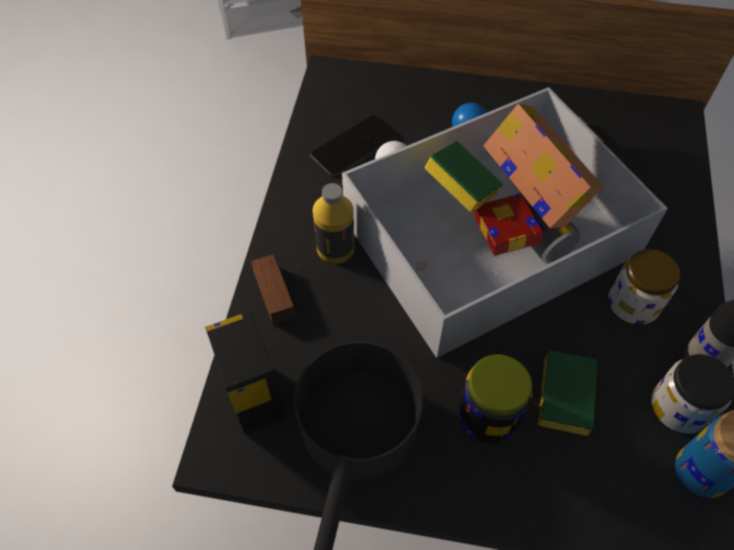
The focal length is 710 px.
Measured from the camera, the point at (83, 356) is 195.0 centimeters away.
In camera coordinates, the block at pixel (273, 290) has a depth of 110.6 centimeters.
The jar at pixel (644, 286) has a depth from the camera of 103.4 centimeters.
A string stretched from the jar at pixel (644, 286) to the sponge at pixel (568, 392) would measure 19.0 centimeters.
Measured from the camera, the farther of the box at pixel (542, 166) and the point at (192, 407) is the point at (192, 407).
